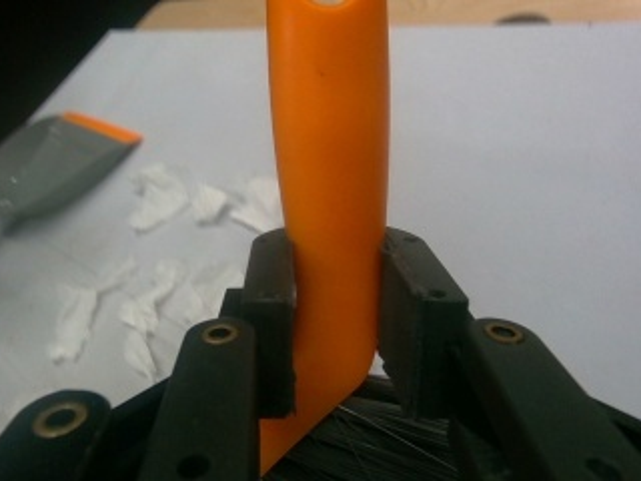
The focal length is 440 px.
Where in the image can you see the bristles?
(363, 441)

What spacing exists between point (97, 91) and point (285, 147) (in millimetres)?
536

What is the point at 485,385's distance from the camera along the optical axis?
64 mm

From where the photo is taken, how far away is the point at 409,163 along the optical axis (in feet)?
0.939

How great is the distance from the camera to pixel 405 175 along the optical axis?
0.282 m

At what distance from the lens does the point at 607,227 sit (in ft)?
0.724

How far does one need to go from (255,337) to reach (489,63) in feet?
0.988

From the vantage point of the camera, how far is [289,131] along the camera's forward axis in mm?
86

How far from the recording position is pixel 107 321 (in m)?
0.311

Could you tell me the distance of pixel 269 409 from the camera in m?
0.078

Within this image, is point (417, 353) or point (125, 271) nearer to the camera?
point (417, 353)

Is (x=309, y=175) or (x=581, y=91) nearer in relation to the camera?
(x=309, y=175)

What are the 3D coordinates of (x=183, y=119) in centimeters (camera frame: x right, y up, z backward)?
(-13.4, 11.8, -41.7)

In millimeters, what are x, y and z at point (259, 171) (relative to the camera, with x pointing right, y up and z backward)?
(-48, 53, -334)

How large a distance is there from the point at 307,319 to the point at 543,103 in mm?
246

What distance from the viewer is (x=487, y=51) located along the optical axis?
31.3cm

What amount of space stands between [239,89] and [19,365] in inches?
11.75

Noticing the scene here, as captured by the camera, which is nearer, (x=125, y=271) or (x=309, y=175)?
(x=309, y=175)
